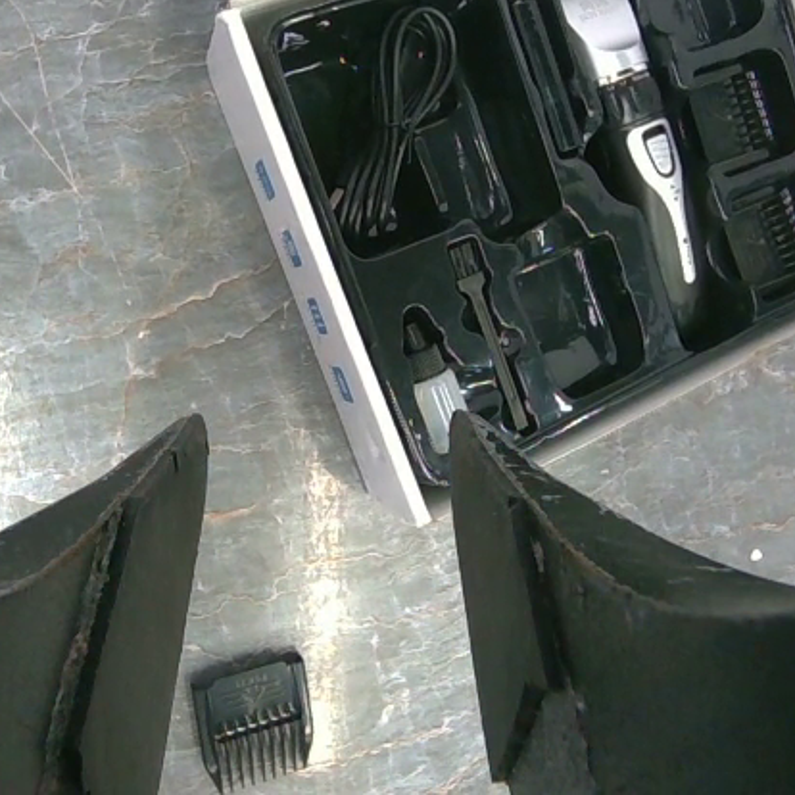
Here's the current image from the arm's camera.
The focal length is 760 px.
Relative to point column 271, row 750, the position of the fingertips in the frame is higher.
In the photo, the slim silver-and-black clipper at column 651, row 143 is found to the right of the gripper.
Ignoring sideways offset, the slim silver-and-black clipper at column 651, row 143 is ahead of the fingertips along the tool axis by 8 inches.
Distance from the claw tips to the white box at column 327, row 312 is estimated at 6 inches.
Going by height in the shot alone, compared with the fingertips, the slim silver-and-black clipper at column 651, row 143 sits higher.
